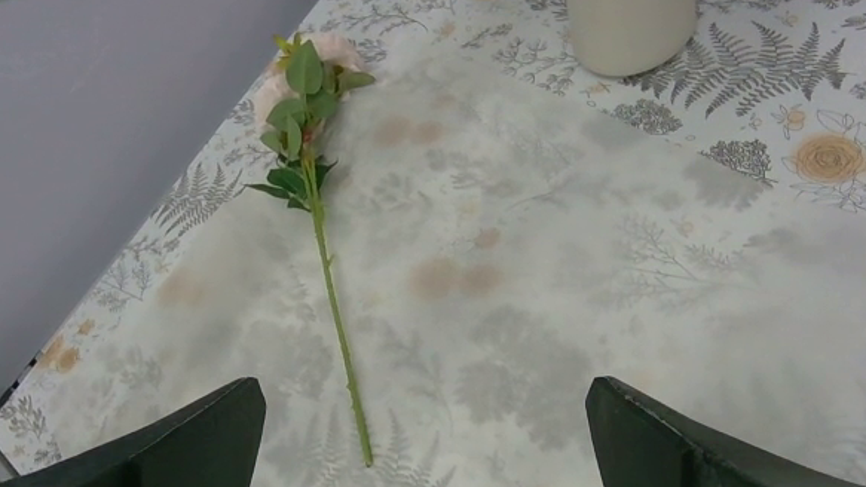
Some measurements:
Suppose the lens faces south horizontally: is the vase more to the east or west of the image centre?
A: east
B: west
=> B
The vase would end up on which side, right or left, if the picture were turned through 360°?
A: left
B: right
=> B
